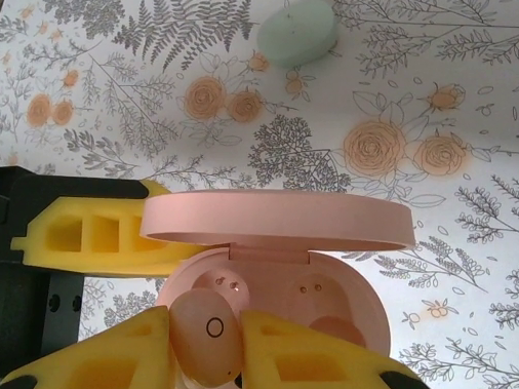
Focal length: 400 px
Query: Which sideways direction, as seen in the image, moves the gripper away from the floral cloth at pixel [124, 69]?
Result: right
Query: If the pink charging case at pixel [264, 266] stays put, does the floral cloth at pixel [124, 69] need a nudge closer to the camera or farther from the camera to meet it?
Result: closer
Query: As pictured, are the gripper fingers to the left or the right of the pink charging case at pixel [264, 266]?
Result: left
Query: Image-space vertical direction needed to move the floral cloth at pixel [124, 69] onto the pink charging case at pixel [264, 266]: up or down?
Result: down
